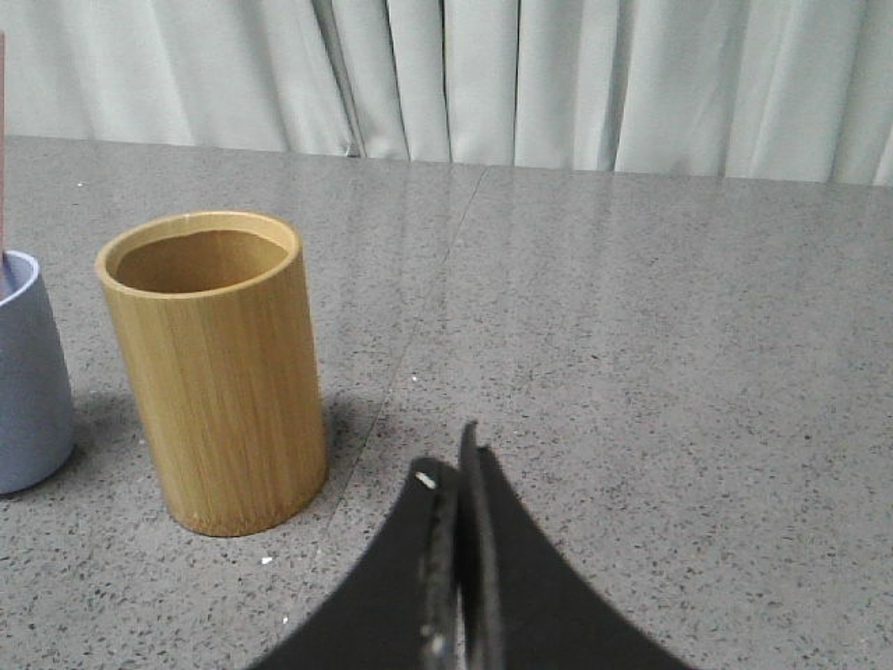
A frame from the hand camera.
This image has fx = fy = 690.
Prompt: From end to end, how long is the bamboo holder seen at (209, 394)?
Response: ~0.151 m

